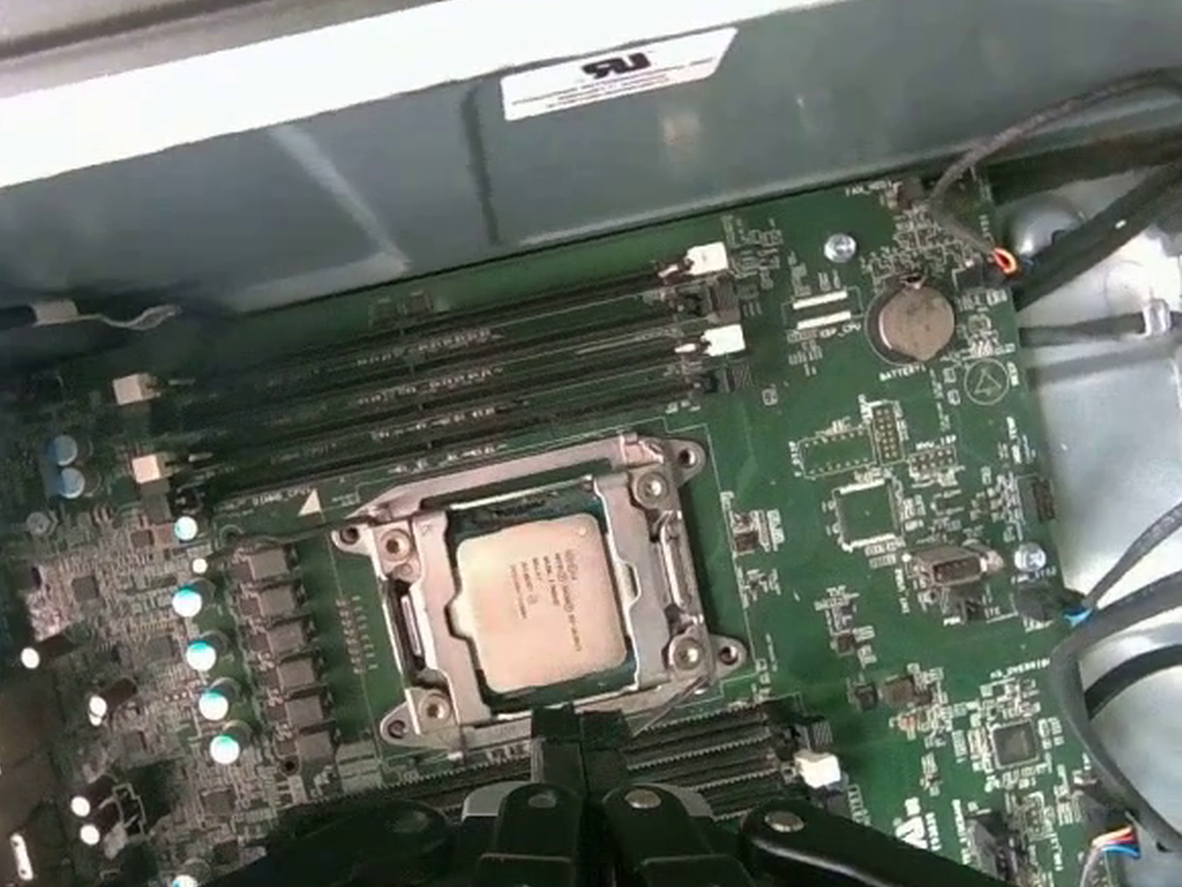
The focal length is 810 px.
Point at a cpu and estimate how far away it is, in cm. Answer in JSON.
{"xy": [532, 601], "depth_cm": 21.5}
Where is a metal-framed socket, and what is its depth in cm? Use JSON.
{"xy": [664, 487], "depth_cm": 21.5}
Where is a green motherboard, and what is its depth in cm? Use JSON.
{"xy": [877, 487], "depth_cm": 22.3}
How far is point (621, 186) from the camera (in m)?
0.17
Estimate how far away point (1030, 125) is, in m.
0.18
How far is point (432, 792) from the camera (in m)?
0.22
